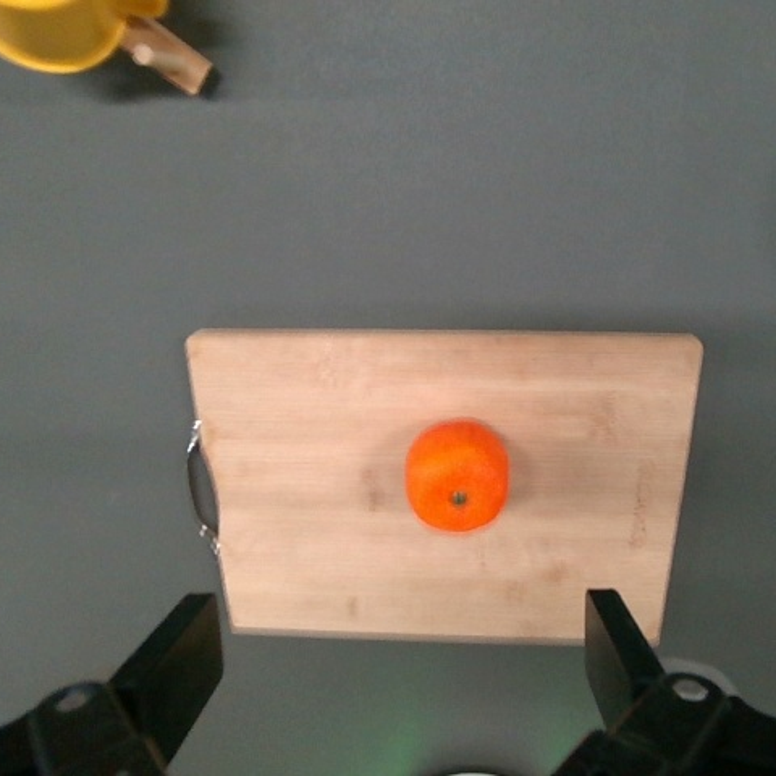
- Claim one: the orange @ (x=456, y=468) sits left of the yellow cup. Claim two: the orange @ (x=456, y=468) sits right of the yellow cup. Which claim is false, the second claim or the first claim?
- the first claim
- To set a cup at the far left of the pair in the image, next to which object should it go, the orange @ (x=456, y=468) or the yellow cup?
- the yellow cup
- Viewing this photo on a small screen that starts at the top and scrolls down, which of the orange @ (x=456, y=468) or the yellow cup comes into view first?
- the yellow cup
- Measuring in pixels up from the bottom edge of the photo, is the yellow cup at a lesser height than the orange @ (x=456, y=468)?
- no
